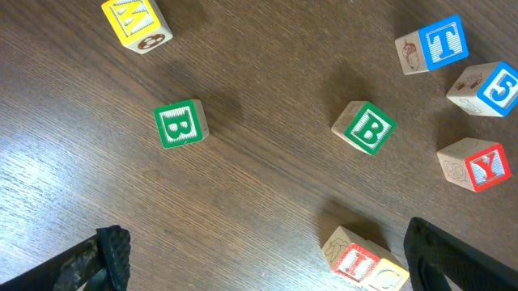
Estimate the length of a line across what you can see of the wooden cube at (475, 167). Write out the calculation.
True size ≈ 4.4 cm
Opposite edges: (463, 139), (485, 188)
Size in the image = √((485 - 463)² + (188 - 139)²) = 54 px
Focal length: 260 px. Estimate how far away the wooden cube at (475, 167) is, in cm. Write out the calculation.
Depth = focal length × true size / size in the image = 260 × 4.4 / 54 = 21.2 cm
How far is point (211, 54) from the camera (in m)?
0.21
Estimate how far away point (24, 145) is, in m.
0.22
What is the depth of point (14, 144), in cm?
21.6
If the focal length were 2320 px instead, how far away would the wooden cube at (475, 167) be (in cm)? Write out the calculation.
Depth = focal length × true size / size in the image = 2320 × 4.4 / 54 = 189.0 cm
